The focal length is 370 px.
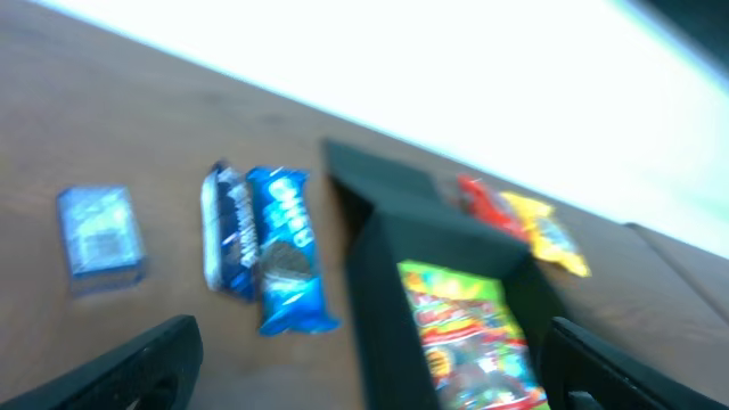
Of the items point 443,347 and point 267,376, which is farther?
point 443,347

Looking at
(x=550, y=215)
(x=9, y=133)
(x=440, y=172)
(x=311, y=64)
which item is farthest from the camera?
(x=550, y=215)

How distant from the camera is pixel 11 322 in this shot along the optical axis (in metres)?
0.210

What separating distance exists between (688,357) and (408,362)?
606 mm

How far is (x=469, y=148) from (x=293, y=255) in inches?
22.41

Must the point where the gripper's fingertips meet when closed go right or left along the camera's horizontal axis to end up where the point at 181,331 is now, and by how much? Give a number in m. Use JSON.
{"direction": "left", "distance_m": 0.043}

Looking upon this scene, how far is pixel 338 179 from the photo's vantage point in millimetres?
469

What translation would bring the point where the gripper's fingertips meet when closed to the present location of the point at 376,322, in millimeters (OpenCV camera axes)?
(8, 59, 196)

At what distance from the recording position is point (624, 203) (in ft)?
3.197

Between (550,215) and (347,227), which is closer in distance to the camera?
(347,227)

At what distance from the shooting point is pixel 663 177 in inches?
37.01

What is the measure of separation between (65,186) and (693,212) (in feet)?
4.670

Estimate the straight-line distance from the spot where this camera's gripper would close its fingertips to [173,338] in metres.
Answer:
0.045

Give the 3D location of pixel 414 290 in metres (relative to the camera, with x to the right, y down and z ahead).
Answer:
(0.045, 0.083, 0.359)

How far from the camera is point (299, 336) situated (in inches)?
11.37

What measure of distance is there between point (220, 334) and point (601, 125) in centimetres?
85.6

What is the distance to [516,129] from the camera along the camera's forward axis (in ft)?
2.501

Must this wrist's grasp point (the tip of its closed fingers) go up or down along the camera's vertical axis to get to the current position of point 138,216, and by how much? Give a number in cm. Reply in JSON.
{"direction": "up", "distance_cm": 2.4}

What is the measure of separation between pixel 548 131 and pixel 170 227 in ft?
2.449

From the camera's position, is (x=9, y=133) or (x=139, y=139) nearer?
(x=9, y=133)

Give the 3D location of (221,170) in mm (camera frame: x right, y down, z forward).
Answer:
(-139, -34, 350)

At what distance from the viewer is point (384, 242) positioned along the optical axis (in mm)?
305

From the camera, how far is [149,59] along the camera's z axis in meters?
0.487

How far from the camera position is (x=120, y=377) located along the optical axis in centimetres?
6.6

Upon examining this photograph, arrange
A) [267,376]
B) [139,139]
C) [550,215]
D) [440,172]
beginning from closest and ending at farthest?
[267,376] < [139,139] < [440,172] < [550,215]

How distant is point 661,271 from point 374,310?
2.818 ft

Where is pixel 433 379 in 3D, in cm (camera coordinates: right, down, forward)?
(4.0, 10.6, 22.3)
